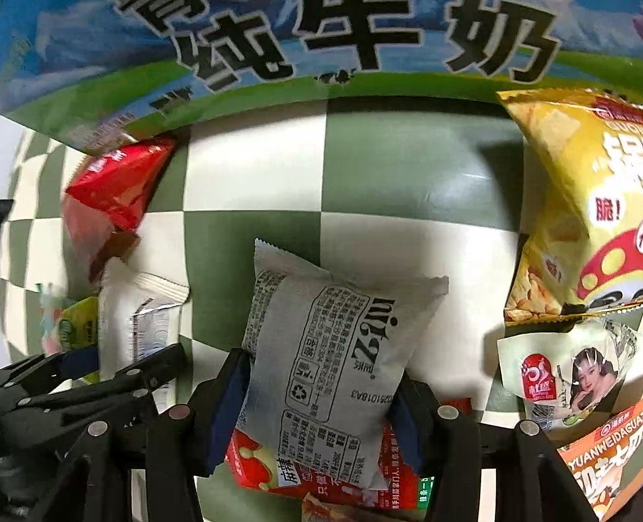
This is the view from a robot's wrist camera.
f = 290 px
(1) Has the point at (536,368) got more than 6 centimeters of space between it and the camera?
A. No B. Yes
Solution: B. Yes
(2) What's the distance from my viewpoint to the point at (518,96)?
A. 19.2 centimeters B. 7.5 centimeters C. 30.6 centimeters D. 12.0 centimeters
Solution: B. 7.5 centimeters
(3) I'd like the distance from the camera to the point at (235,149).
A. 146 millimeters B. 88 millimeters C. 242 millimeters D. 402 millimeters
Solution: A. 146 millimeters
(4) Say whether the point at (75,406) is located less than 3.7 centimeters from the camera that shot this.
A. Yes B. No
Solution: B. No
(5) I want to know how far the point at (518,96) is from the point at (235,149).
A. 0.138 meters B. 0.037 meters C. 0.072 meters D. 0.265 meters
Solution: A. 0.138 meters
